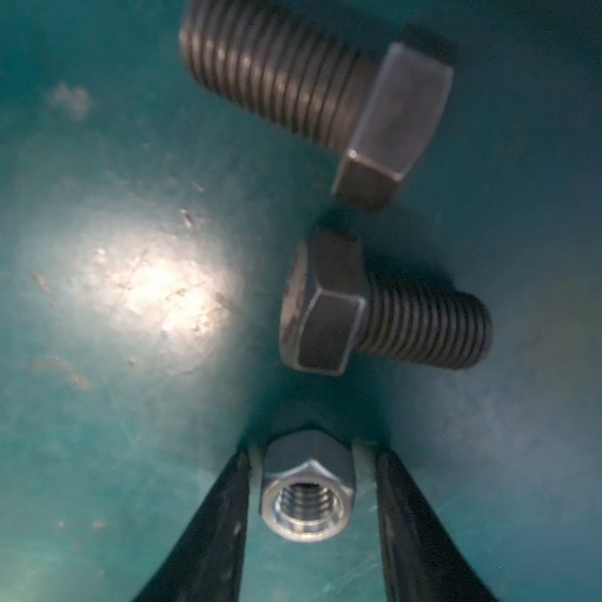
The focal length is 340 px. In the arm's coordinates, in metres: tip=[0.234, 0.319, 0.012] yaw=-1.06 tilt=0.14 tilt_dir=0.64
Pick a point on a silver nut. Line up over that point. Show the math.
Silver nut: pixel (307, 500)
Spot straight below the gripper: (319, 487)
Offset right in the image ≈ -0.004 m
Offset up in the image ≈ 0.000 m
Image right, in the arm's axes = (cos(yaw), sin(yaw)) = (cos(-1.06), sin(-1.06)) = (0.489, -0.872)
Image up, in the arm's axes = (-sin(yaw), cos(yaw)) = (0.872, 0.489)
Move = offset right × image right + offset up × image up = -0.004 × (0.489, -0.872) + 0.000 × (0.872, 0.489) = (-0.002, 0.003) m
Target = tip + move = (0.234, 0.319) + (-0.002, 0.003) = (0.232, 0.322) m
Length of the move = √((-0.002)² + 0.003²) = 0.004 m
Lined up before moving (within 0.02 m)? 0.004 < 0.02, so yes
